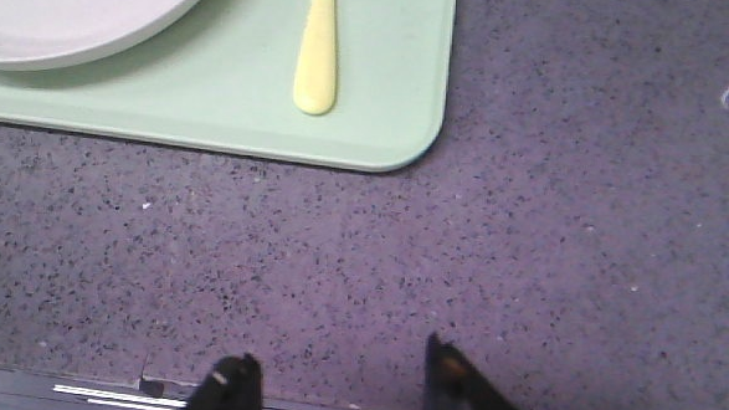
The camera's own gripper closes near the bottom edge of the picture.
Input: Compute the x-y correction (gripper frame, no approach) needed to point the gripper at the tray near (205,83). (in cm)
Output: left: 7.0 centimeters, then up: 2.9 centimeters
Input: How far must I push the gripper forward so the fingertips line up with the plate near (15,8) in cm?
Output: roughly 27.0 centimeters
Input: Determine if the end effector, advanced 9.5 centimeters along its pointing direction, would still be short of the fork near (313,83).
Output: yes
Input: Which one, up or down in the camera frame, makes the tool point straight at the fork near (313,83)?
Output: up
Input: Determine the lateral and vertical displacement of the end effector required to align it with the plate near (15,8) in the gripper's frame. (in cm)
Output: left: 18.1 centimeters, then up: 6.6 centimeters
